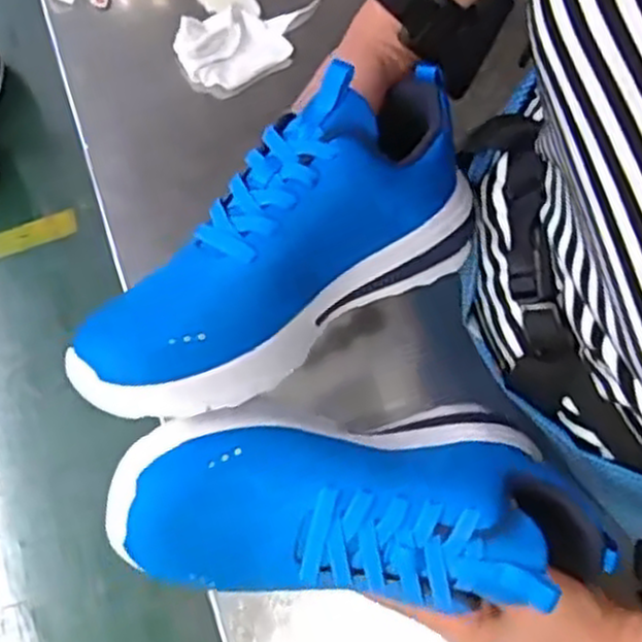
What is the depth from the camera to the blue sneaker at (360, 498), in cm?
40.1
